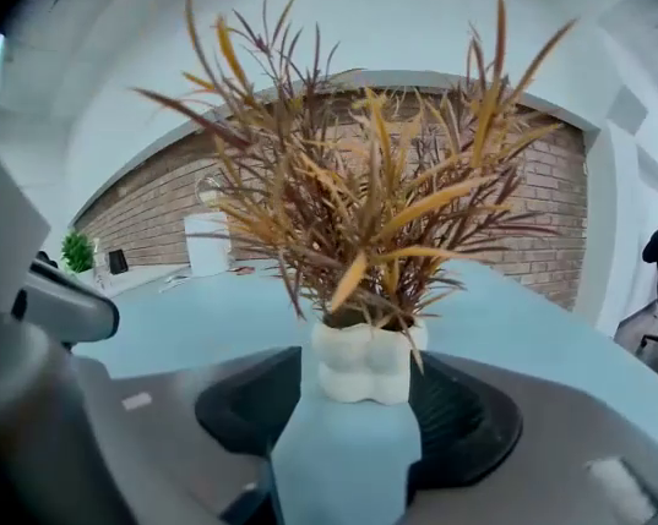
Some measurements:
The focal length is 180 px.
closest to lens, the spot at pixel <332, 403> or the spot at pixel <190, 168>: spot at pixel <332, 403>
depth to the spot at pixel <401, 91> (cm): 52
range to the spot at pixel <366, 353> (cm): 11
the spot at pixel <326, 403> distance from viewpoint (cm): 14
